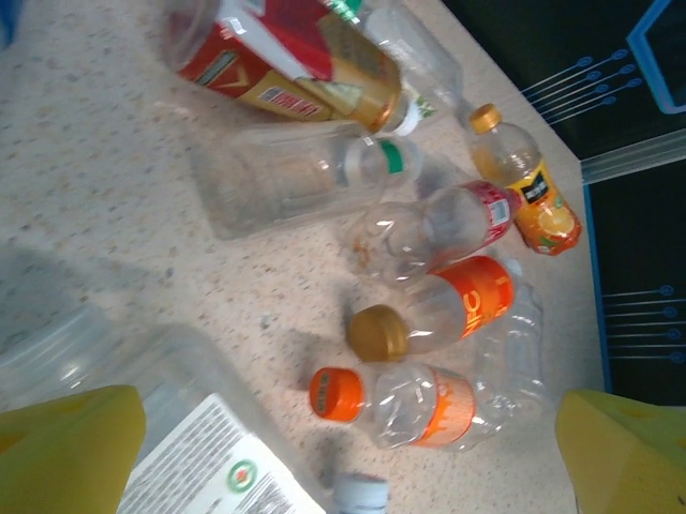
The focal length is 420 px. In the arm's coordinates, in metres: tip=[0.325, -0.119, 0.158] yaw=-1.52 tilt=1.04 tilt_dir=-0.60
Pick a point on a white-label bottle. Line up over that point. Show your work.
White-label bottle: at (205, 451)
Spot straight below the gripper: (170, 395)
Offset right in the image ≈ 0.016 m
Offset up in the image ≈ -0.022 m
Image right, in the arm's axes = (cos(yaw), sin(yaw)) = (cos(-1.52), sin(-1.52)) = (0.051, -0.999)
Image up, in the arm's axes = (-sin(yaw), cos(yaw)) = (0.999, 0.051)
Move = offset right × image right + offset up × image up = 0.016 × (0.051, -0.999) + (-0.022) × (0.999, 0.051) = (-0.021, -0.017) m
Target = tip + move = (0.325, -0.119) + (-0.021, -0.017) = (0.304, -0.136) m
Length of the move = √((-0.021)² + (-0.017)²) = 0.027 m
Lined up before the move (within 0.02 m)? 0.027 ≥ 0.02, so no
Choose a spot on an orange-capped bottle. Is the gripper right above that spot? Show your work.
Orange-capped bottle: at (397, 402)
Spot straight below the gripper: (170, 395)
Offset right in the image ≈ 0.138 m
Offset up in the image ≈ -0.007 m
Image right, in the arm's axes = (cos(yaw), sin(yaw)) = (cos(-1.52), sin(-1.52)) = (0.051, -0.999)
Image up, in the arm's axes = (-sin(yaw), cos(yaw)) = (0.999, 0.051)
Move = offset right × image right + offset up × image up = 0.138 × (0.051, -0.999) + (-0.007) × (0.999, 0.051) = (0.000, -0.138) m
Target = tip + move = (0.325, -0.119) + (0.000, -0.138) = (0.325, -0.257) m
Length of the move = √(0.000² + (-0.138)²) = 0.138 m
Lined up (within 0.02 m)? 0.138 ≥ 0.02, so no
